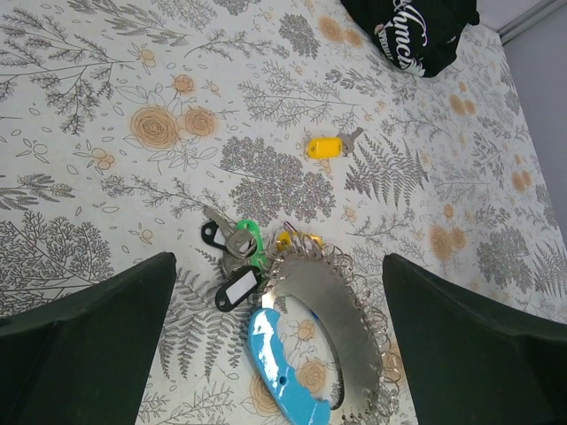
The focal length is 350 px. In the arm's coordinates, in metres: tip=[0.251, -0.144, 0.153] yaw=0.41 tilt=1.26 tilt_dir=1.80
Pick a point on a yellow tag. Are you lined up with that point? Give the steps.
Yellow tag: at (325, 146)
Spot straight below the gripper: (187, 292)
Offset right in the image ≈ 0.130 m
Offset up in the image ≈ 0.162 m
Image right, in the arm's axes = (cos(yaw), sin(yaw)) = (cos(0.41), sin(0.41)) = (0.917, 0.399)
Image up, in the arm's axes = (-sin(yaw), cos(yaw)) = (-0.399, 0.917)
Move = offset right × image right + offset up × image up = 0.130 × (0.917, 0.399) + 0.162 × (-0.399, 0.917) = (0.055, 0.200) m
New position = tip + move = (0.251, -0.144) + (0.055, 0.200) = (0.306, 0.056) m
Distance to move = √(0.055² + 0.200²) = 0.207 m
Lined up (within 0.02 m)? 0.207 ≥ 0.02, so no
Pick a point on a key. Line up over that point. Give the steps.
Key: at (347, 139)
Spot straight below the gripper: (187, 292)
Offset right in the image ≈ 0.169 m
Offset up in the image ≈ 0.186 m
Image right, in the arm's axes = (cos(yaw), sin(yaw)) = (cos(0.41), sin(0.41)) = (0.917, 0.399)
Image up, in the arm's axes = (-sin(yaw), cos(yaw)) = (-0.399, 0.917)
Move = offset right × image right + offset up × image up = 0.169 × (0.917, 0.399) + 0.186 × (-0.399, 0.917) = (0.081, 0.238) m
New position = tip + move = (0.251, -0.144) + (0.081, 0.238) = (0.332, 0.094) m
Distance to move = √(0.081² + 0.238²) = 0.251 m
Already lined up (within 0.02 m)? 0.251 ≥ 0.02, so no
